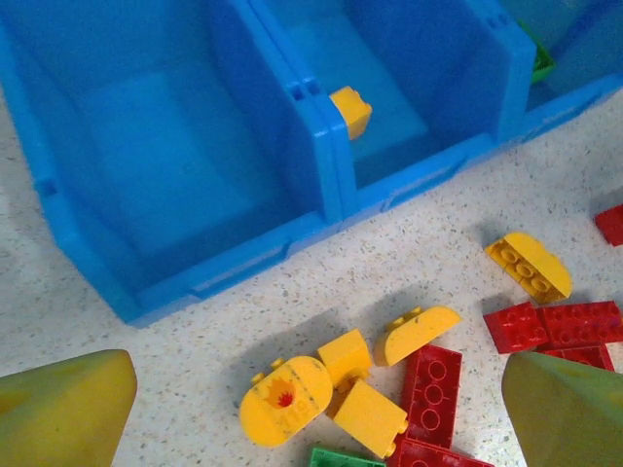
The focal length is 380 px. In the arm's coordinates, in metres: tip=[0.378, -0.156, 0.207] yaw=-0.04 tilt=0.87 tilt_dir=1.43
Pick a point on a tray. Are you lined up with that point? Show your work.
Tray: pixel (313, 165)
Spot straight below the gripper: (286, 382)
Error right in the image ≈ 0.010 m
Error up in the image ≈ 0.122 m
Image right, in the arm's axes = (cos(yaw), sin(yaw)) = (cos(-0.04), sin(-0.04)) = (0.999, -0.040)
Image up, in the arm's axes = (-sin(yaw), cos(yaw)) = (0.040, 0.999)
Move = error right × image right + error up × image up = 0.010 × (0.999, -0.040) + 0.122 × (0.040, 0.999) = (0.015, 0.121) m
New position = tip + move = (0.378, -0.156) + (0.015, 0.121) = (0.393, -0.035) m
Length of the move = √(0.015² + 0.121²) = 0.122 m
Lined up (within 0.02 m)? 0.122 ≥ 0.02, so no
